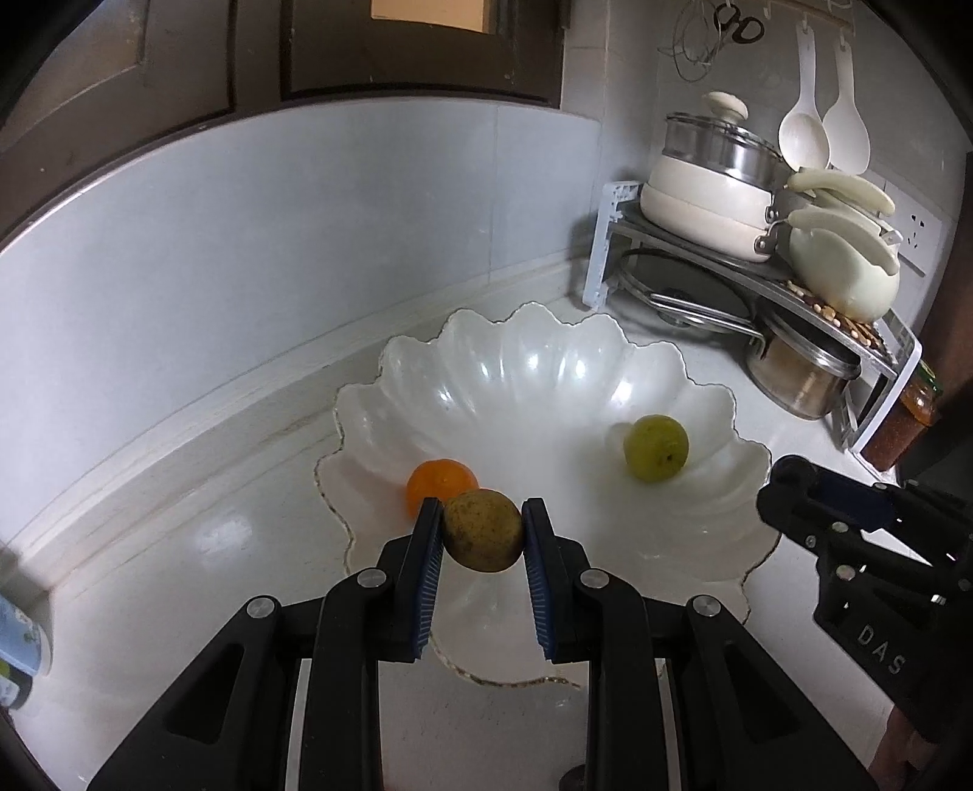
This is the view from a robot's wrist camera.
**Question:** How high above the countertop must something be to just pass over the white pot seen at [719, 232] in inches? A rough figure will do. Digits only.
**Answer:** 6

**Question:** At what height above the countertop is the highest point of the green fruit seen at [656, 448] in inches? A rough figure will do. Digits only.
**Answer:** 2

